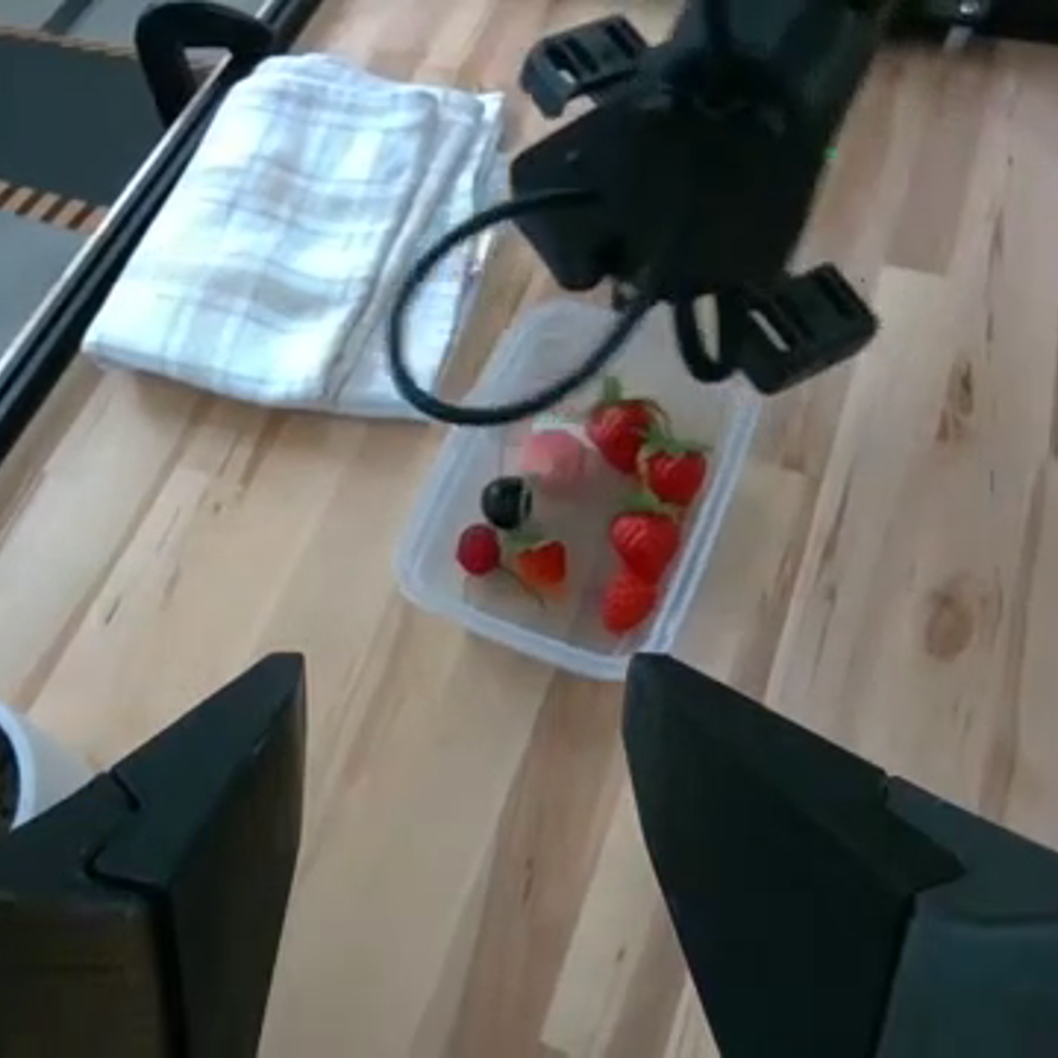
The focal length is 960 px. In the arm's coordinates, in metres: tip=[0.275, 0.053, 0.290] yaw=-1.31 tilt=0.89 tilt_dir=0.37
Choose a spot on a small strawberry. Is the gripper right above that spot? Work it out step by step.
Small strawberry: at (630, 601)
Going straight down, the gripper lands at: (528, 977)
Gap right in the image ≈ 0.056 m
Gap up in the image ≈ 0.151 m
Image right, in the arm's axes = (cos(yaw), sin(yaw)) = (cos(-1.31), sin(-1.31)) = (0.258, -0.966)
Image up, in the arm's axes = (-sin(yaw), cos(yaw)) = (0.966, 0.258)
Move = gap right * image right + gap up * image up = 0.056 * (0.258, -0.966) + 0.151 * (0.966, 0.258) = (0.160, -0.015) m
New position = tip + move = (0.275, 0.053) + (0.160, -0.015) = (0.435, 0.038) m
Distance to move = sqrt(0.160^2 + (-0.015)^2) = 0.161 m
Lined up (within 0.02 m)? 0.161 >= 0.02, so no
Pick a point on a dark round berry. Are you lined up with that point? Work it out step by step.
Dark round berry: at (504, 495)
Going straight down, the gripper lands at: (528, 977)
Gap right in the image ≈ 0.003 m
Gap up in the image ≈ 0.208 m
Image right, in the arm's axes = (cos(yaw), sin(yaw)) = (cos(-1.31), sin(-1.31)) = (0.258, -0.966)
Image up, in the arm's axes = (-sin(yaw), cos(yaw)) = (0.966, 0.258)
Move = gap right * image right + gap up * image up = 0.003 * (0.258, -0.966) + 0.208 * (0.966, 0.258) = (0.202, 0.051) m
New position = tip + move = (0.275, 0.053) + (0.202, 0.051) = (0.477, 0.104) m
Distance to move = sqrt(0.202^2 + 0.051^2) = 0.208 m
Lined up (within 0.02 m)? 0.208 >= 0.02, so no
